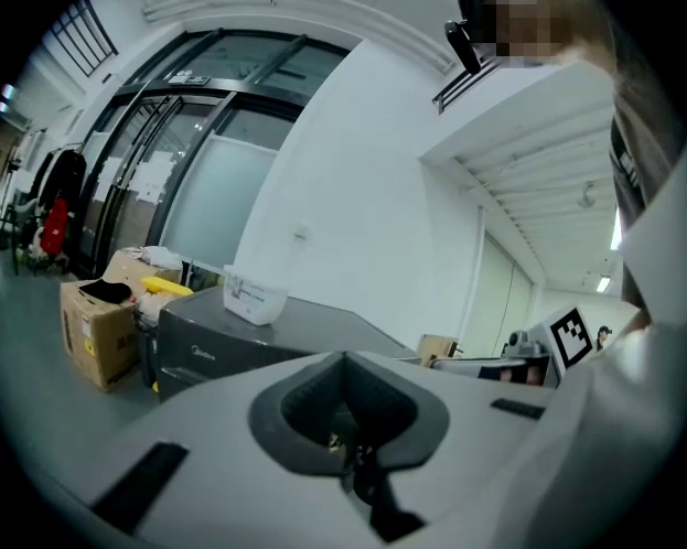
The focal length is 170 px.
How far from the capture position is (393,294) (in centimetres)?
133.9

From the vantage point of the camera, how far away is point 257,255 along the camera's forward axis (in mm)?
1013

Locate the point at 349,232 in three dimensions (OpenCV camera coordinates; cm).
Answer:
(4.1, -31.2, 119.6)

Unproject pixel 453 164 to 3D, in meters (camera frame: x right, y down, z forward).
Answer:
(1.223, -1.208, 1.441)

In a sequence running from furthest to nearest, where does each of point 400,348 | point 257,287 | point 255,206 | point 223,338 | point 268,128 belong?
point 268,128
point 255,206
point 400,348
point 257,287
point 223,338

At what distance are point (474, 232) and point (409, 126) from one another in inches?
56.50

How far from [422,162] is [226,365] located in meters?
1.988

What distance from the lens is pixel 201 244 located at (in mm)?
1140

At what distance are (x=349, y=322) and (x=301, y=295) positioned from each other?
24.38 inches

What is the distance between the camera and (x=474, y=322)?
78.23 inches

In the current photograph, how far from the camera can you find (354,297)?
123.3 centimetres

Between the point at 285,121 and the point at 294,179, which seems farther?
the point at 285,121

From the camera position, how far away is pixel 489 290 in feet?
6.855

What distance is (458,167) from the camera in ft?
4.774

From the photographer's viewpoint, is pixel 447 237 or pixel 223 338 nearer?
pixel 223 338

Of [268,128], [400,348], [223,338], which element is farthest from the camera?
[268,128]

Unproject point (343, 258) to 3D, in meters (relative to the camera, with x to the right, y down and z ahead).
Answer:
(0.000, -0.116, 1.194)

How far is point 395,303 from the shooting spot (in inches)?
53.21

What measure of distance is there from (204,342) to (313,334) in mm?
220

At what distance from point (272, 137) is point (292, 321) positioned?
1845mm

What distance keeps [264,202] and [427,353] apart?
194.1 cm

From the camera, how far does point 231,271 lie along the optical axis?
322 millimetres

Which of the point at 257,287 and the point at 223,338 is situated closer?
the point at 223,338
